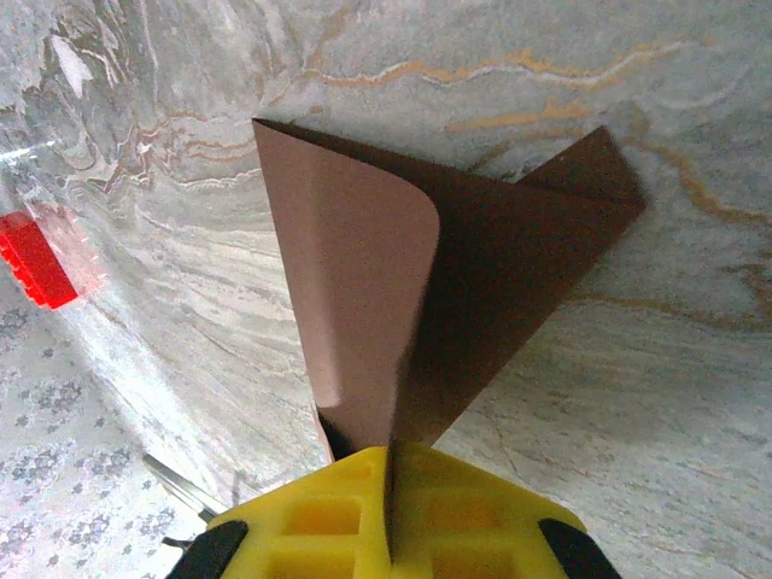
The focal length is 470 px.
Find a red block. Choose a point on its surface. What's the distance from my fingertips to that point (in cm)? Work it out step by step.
Where the fingertips would meet: pixel (393, 468), depth ≈ 9.3 cm
Red block: pixel (25, 247), depth ≈ 31.2 cm
Forward = object depth - fingertip depth = 31.2 - 9.3 = 21.9 cm
Right of the fingertips ≈ -24.3 cm
Down from the fingertips ≈ -6.4 cm
Distance = sqrt(forward^2 + right^2 + down^2) = sqrt(21.9^2 + (-24.3)^2 + (-6.4)^2) = 33.3 cm
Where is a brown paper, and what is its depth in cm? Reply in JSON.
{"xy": [425, 268], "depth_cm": 9.2}
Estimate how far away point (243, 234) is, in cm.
13.9
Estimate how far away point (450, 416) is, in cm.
11.3
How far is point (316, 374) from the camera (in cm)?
14.4
